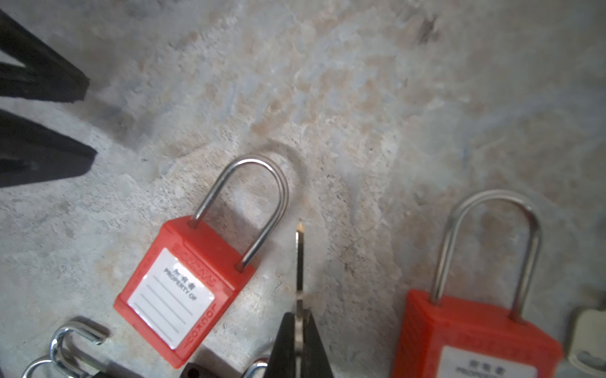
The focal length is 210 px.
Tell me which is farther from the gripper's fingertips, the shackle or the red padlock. the shackle
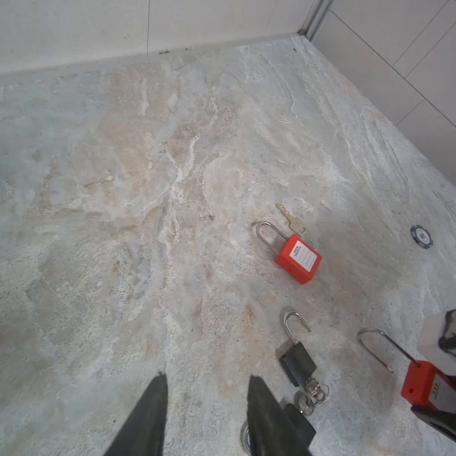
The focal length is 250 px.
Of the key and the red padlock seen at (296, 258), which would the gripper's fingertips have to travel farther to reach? the key
